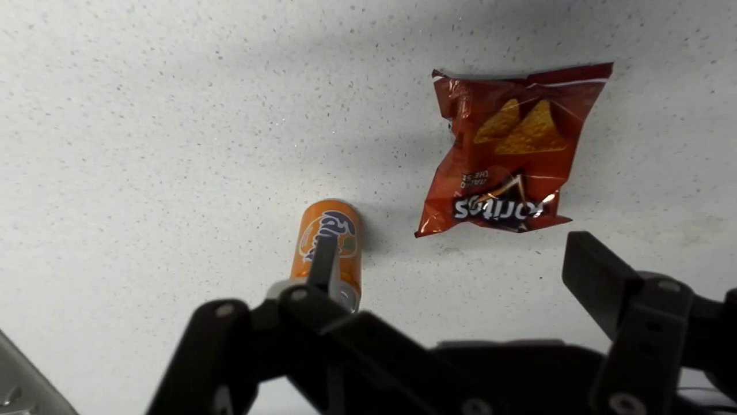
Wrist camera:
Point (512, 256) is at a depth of 42.8 centimetres.
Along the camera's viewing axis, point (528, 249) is 42.3 centimetres out.
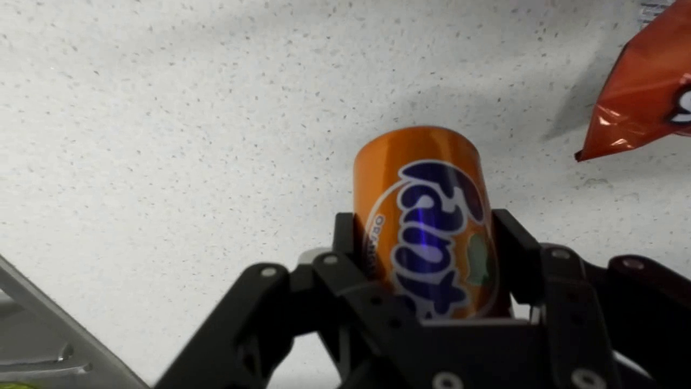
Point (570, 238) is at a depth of 31.8 centimetres.
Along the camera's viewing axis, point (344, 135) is 26.9 centimetres out.
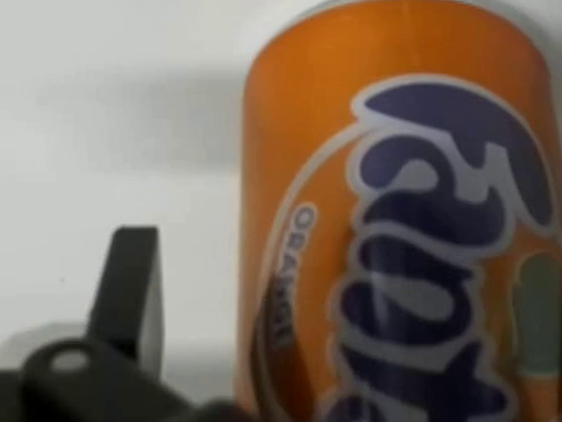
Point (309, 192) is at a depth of 14.8 centimetres.
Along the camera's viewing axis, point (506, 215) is 14.0 centimetres out.
